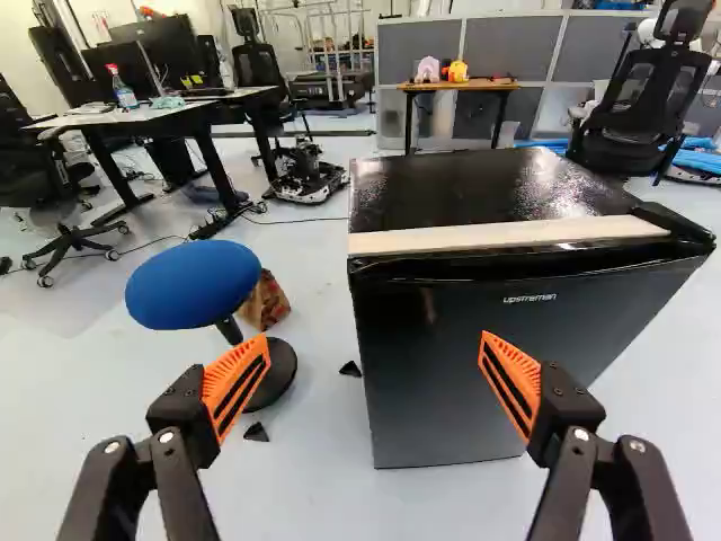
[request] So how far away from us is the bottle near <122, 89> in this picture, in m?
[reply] 1.40 m, roughly.
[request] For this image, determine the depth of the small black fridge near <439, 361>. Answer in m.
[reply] Around 0.44 m.
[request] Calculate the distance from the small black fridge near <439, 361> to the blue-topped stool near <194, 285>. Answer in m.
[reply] roughly 0.56 m
